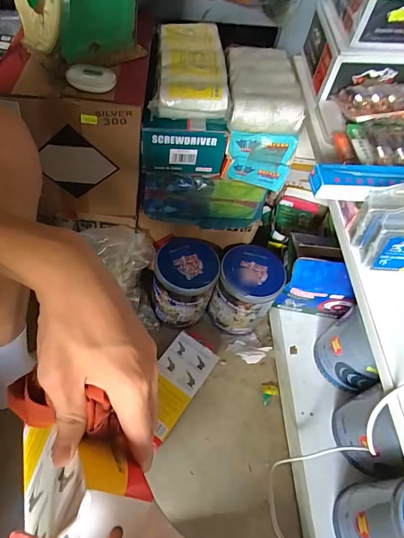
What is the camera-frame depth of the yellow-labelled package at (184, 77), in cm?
53.5
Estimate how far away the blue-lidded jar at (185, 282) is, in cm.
69.9
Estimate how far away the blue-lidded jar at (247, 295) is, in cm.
69.9
